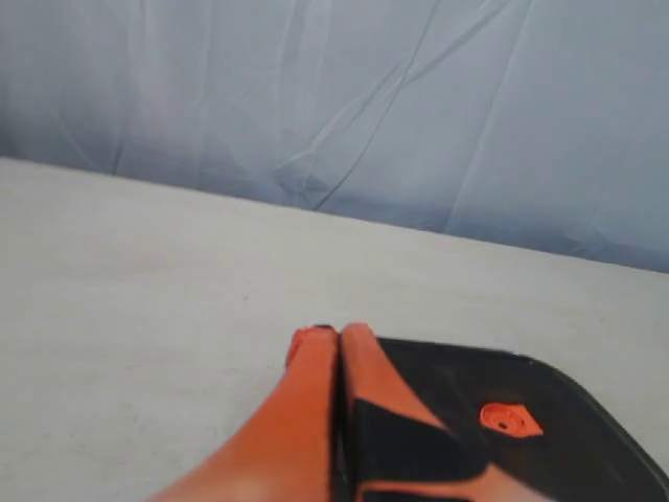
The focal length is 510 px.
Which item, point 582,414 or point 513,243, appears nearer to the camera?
point 582,414

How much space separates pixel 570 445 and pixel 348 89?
48.8 cm

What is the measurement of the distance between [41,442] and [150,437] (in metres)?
0.06

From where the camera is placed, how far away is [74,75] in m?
0.64

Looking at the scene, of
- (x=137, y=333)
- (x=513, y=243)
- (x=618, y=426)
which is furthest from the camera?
(x=513, y=243)

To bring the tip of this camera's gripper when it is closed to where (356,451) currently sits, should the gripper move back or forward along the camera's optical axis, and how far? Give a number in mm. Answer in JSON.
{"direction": "back", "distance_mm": 44}

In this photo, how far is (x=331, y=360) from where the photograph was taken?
97 mm

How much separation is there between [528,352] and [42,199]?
0.54 metres

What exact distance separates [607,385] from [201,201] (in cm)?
50.2

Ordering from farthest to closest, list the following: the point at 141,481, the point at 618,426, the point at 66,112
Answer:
1. the point at 66,112
2. the point at 618,426
3. the point at 141,481

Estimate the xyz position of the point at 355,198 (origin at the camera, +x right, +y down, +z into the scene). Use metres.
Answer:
(0.034, -0.044, 0.773)

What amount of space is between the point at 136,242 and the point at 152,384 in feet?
0.65

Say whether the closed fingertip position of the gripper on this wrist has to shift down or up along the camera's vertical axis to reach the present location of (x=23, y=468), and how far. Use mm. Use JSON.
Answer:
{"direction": "down", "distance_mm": 102}

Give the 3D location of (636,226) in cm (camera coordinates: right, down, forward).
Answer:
(49.6, -0.2, 85.3)

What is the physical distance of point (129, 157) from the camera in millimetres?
699

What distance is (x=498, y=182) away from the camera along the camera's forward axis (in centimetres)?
78.2

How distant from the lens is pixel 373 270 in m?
0.61

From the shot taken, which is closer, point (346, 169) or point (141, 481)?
point (141, 481)

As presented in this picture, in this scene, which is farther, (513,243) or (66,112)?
(513,243)

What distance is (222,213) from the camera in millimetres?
634

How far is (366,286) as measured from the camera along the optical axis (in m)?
0.57

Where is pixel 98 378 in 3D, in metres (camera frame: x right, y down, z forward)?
(-0.162, 0.104, 0.359)

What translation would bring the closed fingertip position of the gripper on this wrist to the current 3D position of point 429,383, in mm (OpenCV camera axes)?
(68, 81, 257)

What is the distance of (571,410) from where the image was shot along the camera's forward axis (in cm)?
37.1

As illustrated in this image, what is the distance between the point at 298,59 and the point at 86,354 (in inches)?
17.13

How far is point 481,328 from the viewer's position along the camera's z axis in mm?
563

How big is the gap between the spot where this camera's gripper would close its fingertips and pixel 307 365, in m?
0.03
